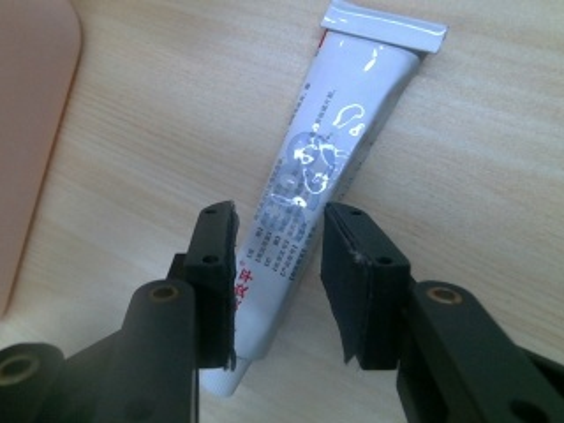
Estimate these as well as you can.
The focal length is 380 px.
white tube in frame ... yep
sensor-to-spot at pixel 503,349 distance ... 6 cm
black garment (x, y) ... not visible
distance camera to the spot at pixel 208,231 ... 9 cm
